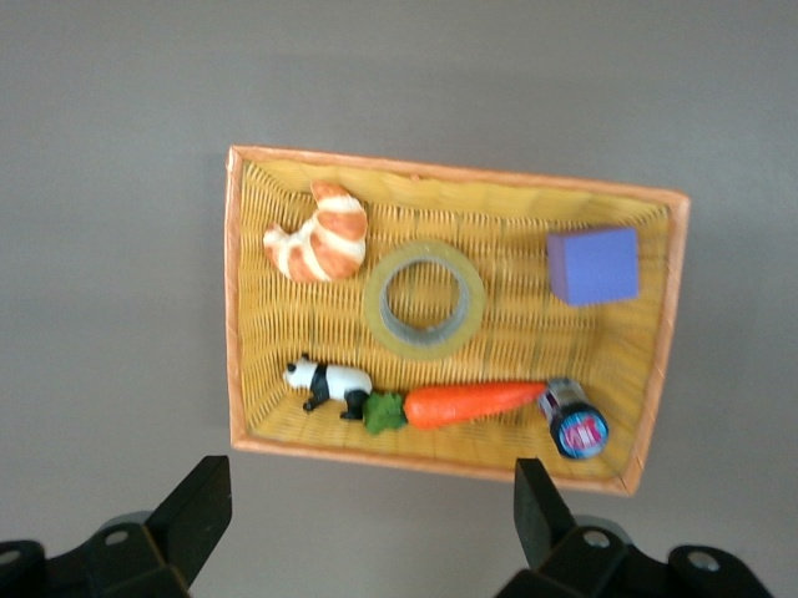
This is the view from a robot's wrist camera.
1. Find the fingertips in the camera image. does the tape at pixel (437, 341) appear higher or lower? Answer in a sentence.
In the camera image, the tape at pixel (437, 341) appears higher than the fingertips.
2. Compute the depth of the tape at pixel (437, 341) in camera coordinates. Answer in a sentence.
The tape sits 45.6 centimeters from the camera.
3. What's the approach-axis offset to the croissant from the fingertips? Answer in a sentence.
Along the tool axis, the croissant sits beyond the tool tip by 27.8 centimeters.
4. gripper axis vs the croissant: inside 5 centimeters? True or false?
false
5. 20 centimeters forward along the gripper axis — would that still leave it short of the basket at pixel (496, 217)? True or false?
true
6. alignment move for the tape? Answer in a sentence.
To point right at the tape, I need to shift 4.2 centimeters to the right and 0.1 centimeters up.
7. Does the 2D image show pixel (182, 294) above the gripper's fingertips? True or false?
True.
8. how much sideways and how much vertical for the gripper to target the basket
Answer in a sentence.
To aim the arm at the basket, jog it 10.1 centimeters to the right and 12.0 centimeters up.
